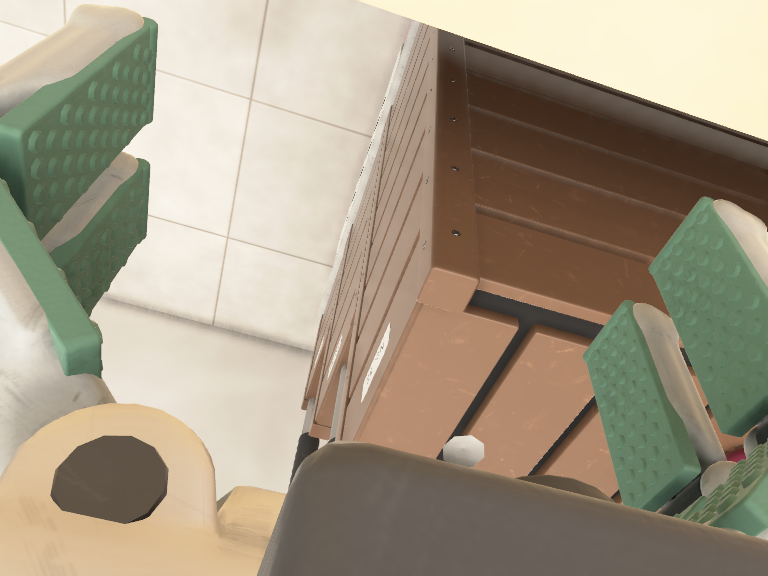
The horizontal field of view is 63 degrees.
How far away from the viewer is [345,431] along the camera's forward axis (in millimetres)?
518

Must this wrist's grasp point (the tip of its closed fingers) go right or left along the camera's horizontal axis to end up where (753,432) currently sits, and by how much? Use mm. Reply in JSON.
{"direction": "right", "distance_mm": 58}

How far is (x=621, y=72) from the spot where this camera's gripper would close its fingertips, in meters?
0.193

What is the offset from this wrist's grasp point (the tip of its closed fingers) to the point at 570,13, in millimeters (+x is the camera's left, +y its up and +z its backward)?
(-74, 101, -128)

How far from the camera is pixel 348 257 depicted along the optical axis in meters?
1.058

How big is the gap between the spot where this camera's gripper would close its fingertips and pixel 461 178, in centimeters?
30.4

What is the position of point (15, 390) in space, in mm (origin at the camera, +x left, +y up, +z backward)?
(34, -9, -57)

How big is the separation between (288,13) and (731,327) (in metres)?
1.125

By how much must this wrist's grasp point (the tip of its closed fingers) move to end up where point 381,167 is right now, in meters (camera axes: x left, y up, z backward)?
(0.008, 0.153, -0.736)

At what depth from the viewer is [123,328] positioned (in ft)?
5.024

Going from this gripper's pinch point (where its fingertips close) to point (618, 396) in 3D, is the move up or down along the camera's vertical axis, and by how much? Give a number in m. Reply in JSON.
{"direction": "down", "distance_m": 0.039}

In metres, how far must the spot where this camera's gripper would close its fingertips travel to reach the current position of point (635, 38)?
0.192

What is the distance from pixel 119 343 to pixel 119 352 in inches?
1.11

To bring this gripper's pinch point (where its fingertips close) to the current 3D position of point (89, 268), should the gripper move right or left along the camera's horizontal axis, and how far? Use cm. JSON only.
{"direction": "left", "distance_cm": 5.9}

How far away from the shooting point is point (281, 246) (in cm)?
143.6

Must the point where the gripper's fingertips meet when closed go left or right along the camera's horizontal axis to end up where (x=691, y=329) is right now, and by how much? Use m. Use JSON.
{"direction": "right", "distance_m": 0.054}

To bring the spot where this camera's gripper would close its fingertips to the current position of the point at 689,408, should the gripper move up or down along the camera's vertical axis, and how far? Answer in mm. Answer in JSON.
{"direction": "down", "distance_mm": 39}

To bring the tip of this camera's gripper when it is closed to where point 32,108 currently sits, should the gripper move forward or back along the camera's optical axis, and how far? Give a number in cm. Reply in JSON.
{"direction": "back", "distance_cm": 5.3}

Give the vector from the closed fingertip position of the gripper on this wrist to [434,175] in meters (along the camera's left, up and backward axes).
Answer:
(-0.030, 0.061, -0.289)

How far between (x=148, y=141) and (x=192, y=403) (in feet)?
1.936
